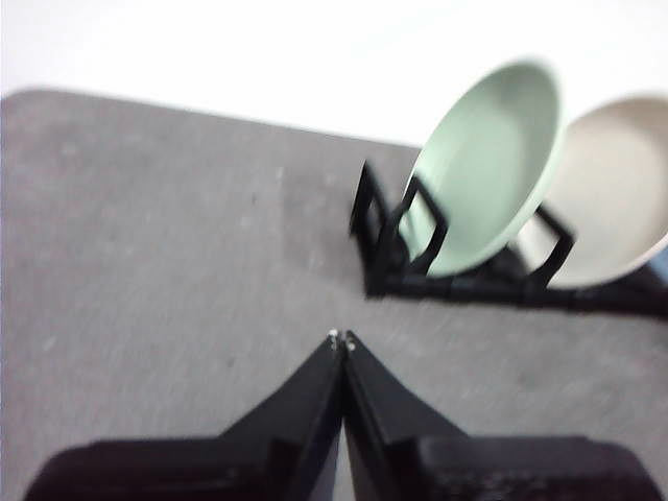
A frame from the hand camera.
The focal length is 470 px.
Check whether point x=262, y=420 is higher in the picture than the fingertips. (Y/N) N
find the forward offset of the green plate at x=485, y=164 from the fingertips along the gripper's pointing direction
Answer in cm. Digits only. 33.8
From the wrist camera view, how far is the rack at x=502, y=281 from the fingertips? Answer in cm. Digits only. 35.3
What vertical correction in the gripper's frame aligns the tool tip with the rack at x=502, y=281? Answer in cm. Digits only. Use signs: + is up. -11.3
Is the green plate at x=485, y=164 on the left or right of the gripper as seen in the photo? right
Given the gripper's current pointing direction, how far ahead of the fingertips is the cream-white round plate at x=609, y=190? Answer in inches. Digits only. 13.5
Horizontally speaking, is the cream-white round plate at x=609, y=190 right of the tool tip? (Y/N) Y
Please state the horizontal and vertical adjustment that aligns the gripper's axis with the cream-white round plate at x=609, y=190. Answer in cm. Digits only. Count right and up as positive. [26.2, -3.6]
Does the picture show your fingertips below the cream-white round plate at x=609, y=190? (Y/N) Y
